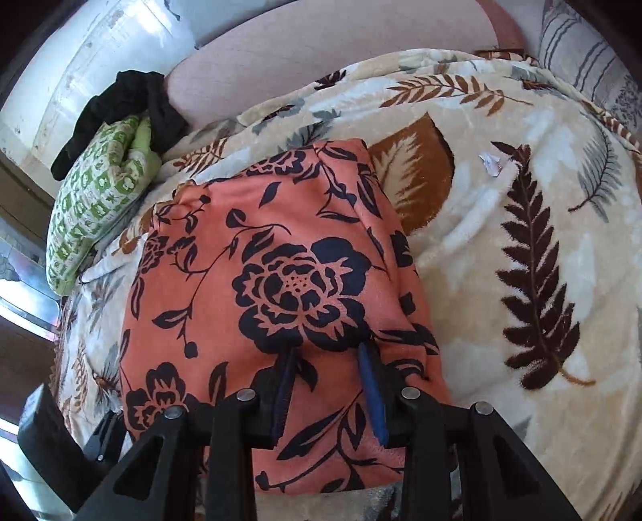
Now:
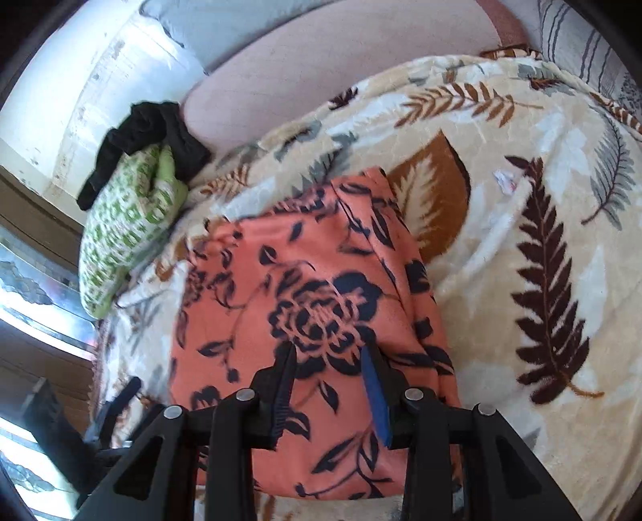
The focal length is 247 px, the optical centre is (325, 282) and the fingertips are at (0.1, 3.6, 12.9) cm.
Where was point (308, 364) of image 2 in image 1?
[279, 336]
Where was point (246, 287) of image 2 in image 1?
[210, 251]
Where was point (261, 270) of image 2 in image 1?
[228, 233]
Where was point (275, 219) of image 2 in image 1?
[247, 180]
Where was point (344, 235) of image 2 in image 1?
[325, 199]
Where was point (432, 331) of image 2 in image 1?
[415, 307]
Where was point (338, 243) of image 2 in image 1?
[317, 208]
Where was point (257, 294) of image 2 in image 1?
[222, 258]
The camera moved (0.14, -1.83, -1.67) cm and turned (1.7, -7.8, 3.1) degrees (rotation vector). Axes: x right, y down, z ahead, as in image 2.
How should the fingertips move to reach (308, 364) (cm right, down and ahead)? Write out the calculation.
Match in image 1: (279, 336)
Lens distortion: too large to triangulate
Depth ≈ 14.5 cm
Right of the camera ≈ -1.1 cm
Down from the camera ≈ 5.0 cm
From the fingertips = (right, down, depth) - fingertips = (-1.1, 5.0, 14.5) - (0.1, 3.6, 12.9) = (-1.2, 1.4, 1.6) cm
If I closed now, would that point be between the fingertips? maybe
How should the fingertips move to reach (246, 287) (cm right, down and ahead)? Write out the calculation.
Match in image 1: (210, 251)
Lens distortion: too large to triangulate
Depth ≈ 19.6 cm
Right of the camera ≈ -6.5 cm
Down from the camera ≈ 0.4 cm
From the fingertips = (right, down, depth) - fingertips = (-6.5, 0.4, 19.6) - (0.1, 3.6, 12.9) = (-6.6, -3.2, 6.7) cm
If I closed now, would that point be between the fingertips? no
